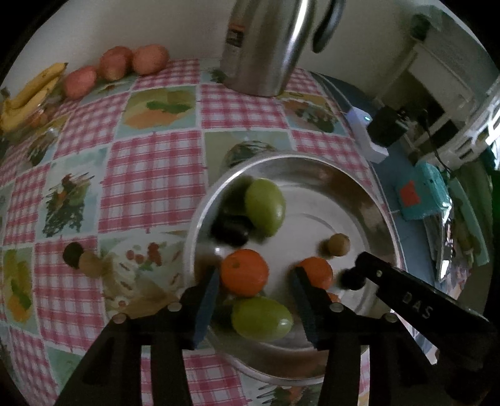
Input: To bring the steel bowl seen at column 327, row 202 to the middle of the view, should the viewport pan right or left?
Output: right
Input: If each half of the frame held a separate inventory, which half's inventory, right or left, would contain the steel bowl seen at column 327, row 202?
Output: right
